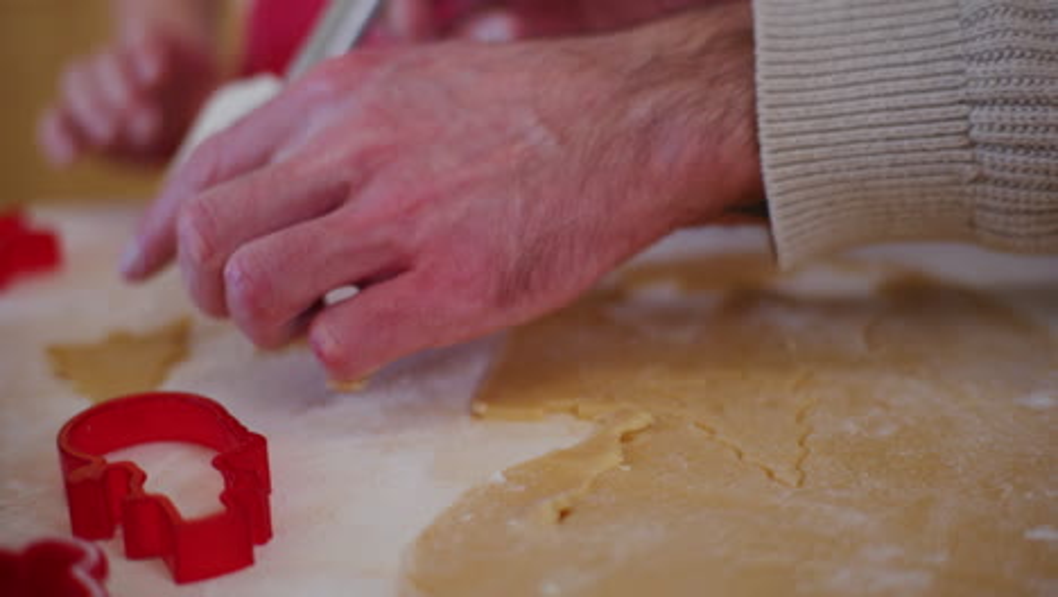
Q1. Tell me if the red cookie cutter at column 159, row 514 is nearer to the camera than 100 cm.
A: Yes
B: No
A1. A

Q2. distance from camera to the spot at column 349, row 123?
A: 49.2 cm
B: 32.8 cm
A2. A

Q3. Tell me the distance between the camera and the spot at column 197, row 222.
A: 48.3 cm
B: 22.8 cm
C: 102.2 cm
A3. A

